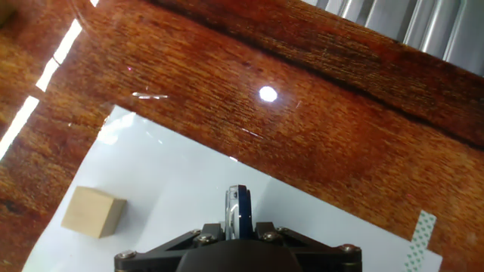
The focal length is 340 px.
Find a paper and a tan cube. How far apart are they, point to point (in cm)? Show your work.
Paper: at (147, 165), depth ≈ 28.7 cm
Tan cube: at (94, 208), depth ≈ 25.1 cm
Difference in the image plane ≈ 3.9 cm
Depth difference = 28.7 − 25.1 = 3.6 cm
Distance = √(difference in the image plane² + depth difference²) = √(3.9² + 3.6²) = 5.3 cm
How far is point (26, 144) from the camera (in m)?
0.289
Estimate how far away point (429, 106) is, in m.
0.303
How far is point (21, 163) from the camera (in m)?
0.286
